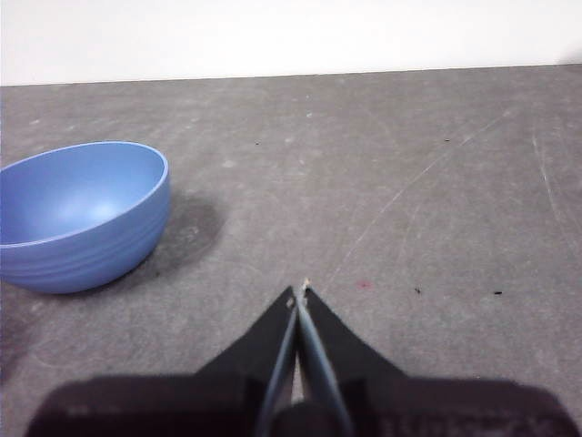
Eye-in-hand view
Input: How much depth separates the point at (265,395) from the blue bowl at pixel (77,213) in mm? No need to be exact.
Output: 288
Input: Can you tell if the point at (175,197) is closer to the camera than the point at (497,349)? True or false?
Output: False.
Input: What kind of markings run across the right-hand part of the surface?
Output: There are thin, pale scratch-like lines running across it.
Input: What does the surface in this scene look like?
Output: It is a flat, grey, worn-looking surface, like a tabletop.
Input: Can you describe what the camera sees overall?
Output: A blue bowl sits at the left on a worn grey surface, partly cut off by the edge of the photo. The dark tips of the gripper reach in from the bottom centre, and a plain white background shows along the top. The rest of the surface is mostly clear, with only a few small specks on it.
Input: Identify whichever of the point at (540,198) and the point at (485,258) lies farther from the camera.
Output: point at (540,198)
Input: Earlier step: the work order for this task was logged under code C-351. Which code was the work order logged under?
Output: C-351
